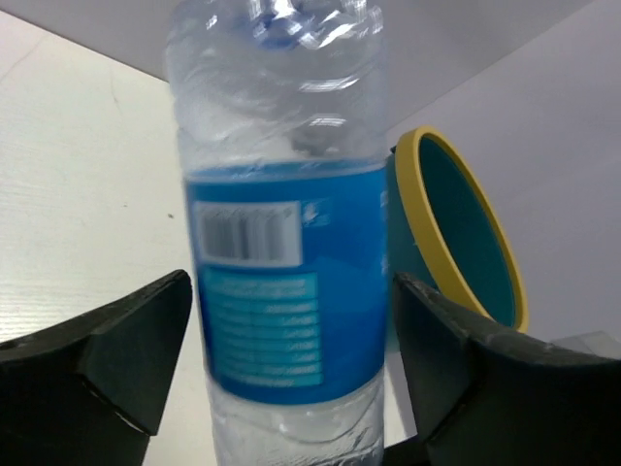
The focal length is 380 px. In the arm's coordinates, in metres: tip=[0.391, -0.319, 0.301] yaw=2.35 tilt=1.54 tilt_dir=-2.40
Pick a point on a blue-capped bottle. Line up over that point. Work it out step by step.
Blue-capped bottle: at (311, 214)
Going straight down, the gripper lands at: (42, 400)
Offset right in the picture ≈ -0.030 m (measured in the arm's xy plane; from this camera angle, the point appears right of the landing spot)
Offset up in the picture ≈ -0.008 m (measured in the arm's xy plane; from this camera angle, the point appears above the landing spot)
Picture right, in the arm's axes = (cos(yaw), sin(yaw)) = (cos(2.35), sin(2.35)) = (-0.703, 0.711)
Picture up, in the arm's axes = (-sin(yaw), cos(yaw)) = (-0.711, -0.703)
Move = offset right × picture right + offset up × picture up = -0.030 × (-0.703, 0.711) + (-0.008) × (-0.711, -0.703) = (0.027, -0.016) m
New position = tip + move = (0.391, -0.319) + (0.027, -0.016) = (0.418, -0.335) m
Distance to move = √(0.027² + (-0.016)²) = 0.031 m
Lined up before the move (within 0.02 m)? 0.031 ≥ 0.02, so no
